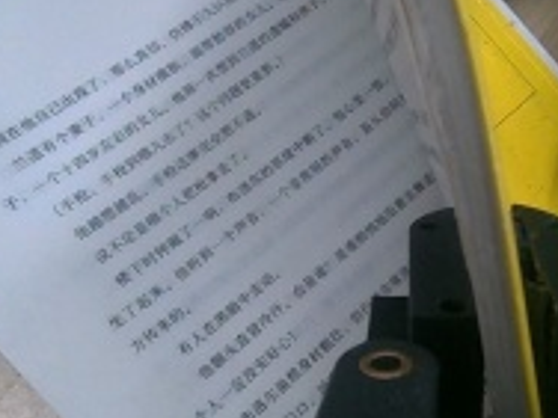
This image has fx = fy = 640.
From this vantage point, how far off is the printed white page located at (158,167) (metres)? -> About 0.169 meters
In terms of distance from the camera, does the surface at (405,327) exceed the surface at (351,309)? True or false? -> False
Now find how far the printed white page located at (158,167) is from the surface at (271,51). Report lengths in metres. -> About 0.044 meters
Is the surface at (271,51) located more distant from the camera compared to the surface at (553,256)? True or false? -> True
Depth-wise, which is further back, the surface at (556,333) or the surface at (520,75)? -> The surface at (520,75)
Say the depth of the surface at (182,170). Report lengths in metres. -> About 0.169 meters
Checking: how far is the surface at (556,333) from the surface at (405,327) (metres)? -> About 0.024 meters
